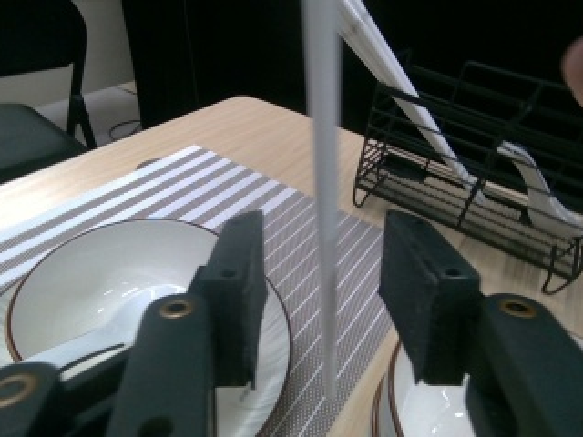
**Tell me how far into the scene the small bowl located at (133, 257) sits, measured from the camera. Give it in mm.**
Approximately 244 millimetres

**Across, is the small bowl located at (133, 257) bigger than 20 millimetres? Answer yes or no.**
Yes

